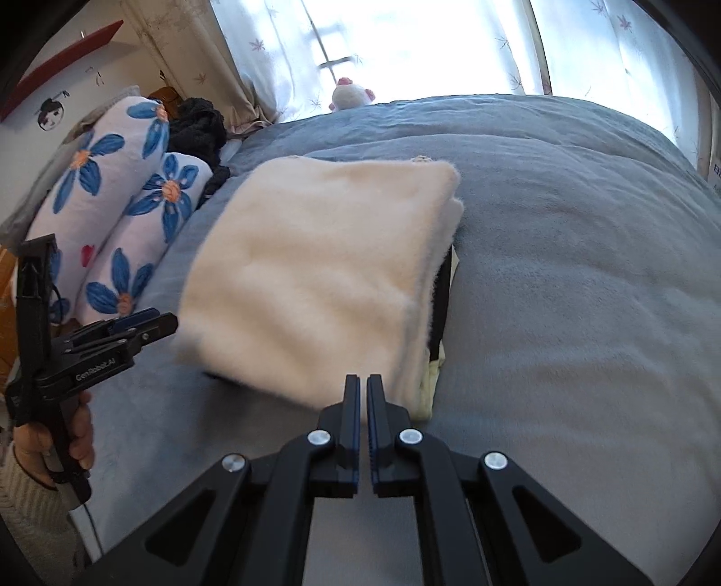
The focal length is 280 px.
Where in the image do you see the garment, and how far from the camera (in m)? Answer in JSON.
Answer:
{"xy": [316, 271], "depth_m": 0.248}

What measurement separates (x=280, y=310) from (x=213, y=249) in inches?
5.06

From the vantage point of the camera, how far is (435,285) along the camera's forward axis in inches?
10.12

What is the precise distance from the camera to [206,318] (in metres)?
0.26

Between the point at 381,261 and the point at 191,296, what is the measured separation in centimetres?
21.3

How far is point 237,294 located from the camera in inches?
9.97

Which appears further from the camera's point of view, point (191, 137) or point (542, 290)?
point (191, 137)

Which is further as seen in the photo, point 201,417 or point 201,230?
point 201,230

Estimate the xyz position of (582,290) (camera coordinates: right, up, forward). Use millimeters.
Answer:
(232, 20, 220)

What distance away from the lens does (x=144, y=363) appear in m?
0.37

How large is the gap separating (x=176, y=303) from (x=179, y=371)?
15.6cm

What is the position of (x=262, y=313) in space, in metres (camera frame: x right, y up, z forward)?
(-0.089, -0.004, 0.239)

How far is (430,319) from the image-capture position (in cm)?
22.6

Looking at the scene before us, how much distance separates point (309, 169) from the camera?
1.097ft

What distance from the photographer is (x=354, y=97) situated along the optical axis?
76.4 cm

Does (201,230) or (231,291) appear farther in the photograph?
(201,230)

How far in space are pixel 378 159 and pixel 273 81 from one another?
74.8 cm

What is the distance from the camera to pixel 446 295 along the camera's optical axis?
0.859 ft
